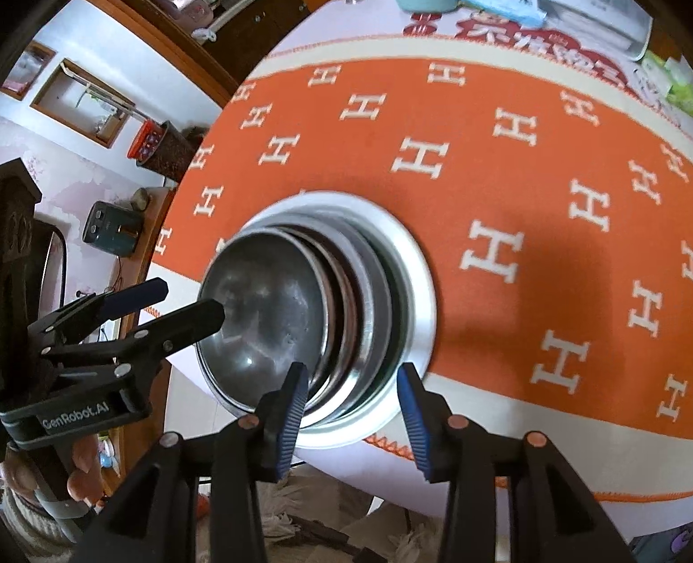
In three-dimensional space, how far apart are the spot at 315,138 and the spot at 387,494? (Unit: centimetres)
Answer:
~37.2 cm.
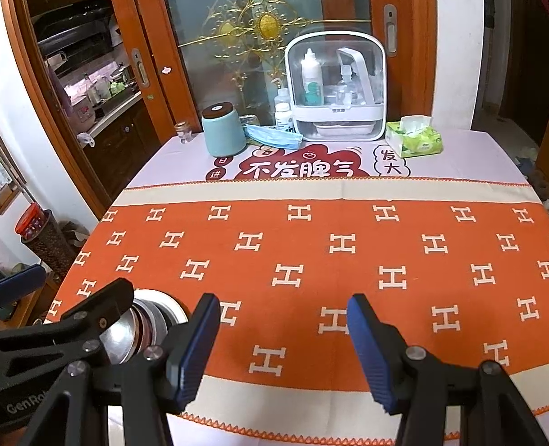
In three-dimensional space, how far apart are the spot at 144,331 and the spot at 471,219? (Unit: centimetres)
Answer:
~61.0 cm.
